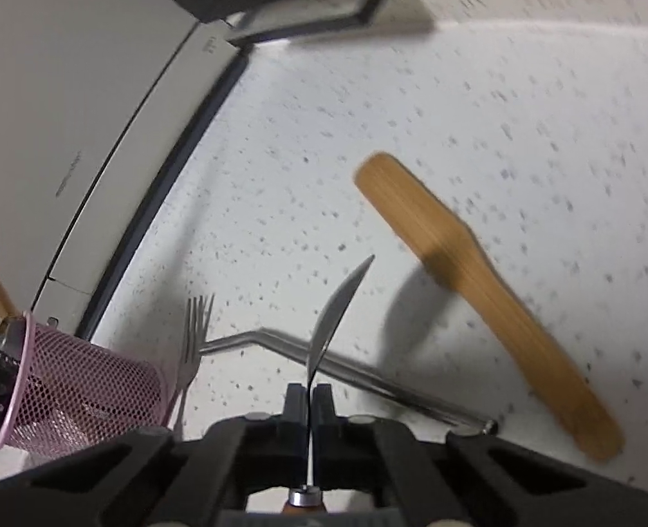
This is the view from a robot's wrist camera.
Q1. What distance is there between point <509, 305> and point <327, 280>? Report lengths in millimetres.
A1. 95

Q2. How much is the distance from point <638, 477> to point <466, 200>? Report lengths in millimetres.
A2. 126

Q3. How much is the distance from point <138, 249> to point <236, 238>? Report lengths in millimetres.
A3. 156

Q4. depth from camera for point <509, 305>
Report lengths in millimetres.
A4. 159

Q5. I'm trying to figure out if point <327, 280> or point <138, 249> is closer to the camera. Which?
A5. point <327, 280>

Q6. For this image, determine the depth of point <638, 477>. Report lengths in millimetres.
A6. 108

